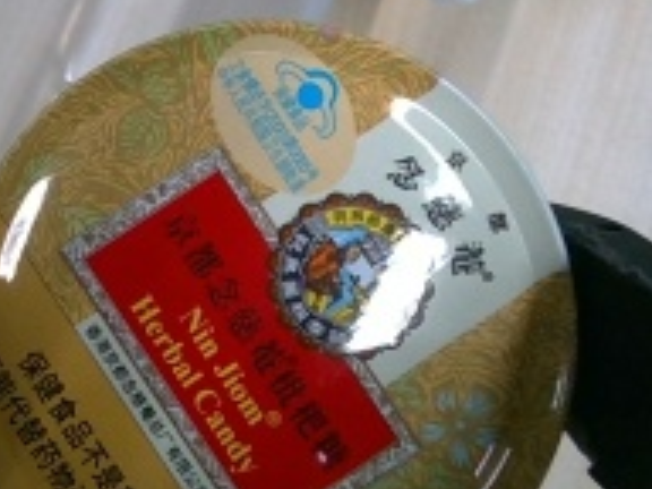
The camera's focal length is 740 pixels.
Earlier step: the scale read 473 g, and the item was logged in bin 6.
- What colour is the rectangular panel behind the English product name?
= The panel is red.
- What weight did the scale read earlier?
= The scale read 473 g.
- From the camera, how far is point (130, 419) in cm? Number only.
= 7.6
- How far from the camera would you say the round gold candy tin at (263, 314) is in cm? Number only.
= 7.7
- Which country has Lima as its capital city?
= Lima is the capital of Peru.
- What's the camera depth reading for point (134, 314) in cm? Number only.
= 7.5
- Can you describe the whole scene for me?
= A round tin with a patterned gold design, a red label and Chinese writing fills most of the view. Bright reflections shine off its glossy surface, and a dark object sits at the right edge. Behind it is a pale, blurry surface.
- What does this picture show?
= It shows a close-up of a round, shiny tin of Nin Jiom Herbal Candy, tilted in front of your camera.
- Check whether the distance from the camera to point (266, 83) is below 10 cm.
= Yes.
